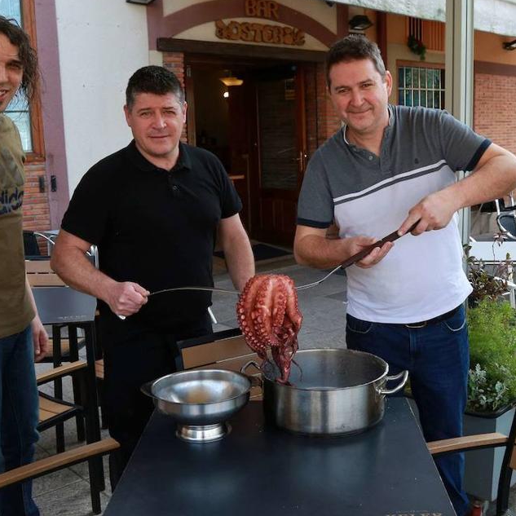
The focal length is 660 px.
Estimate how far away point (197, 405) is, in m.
2.014
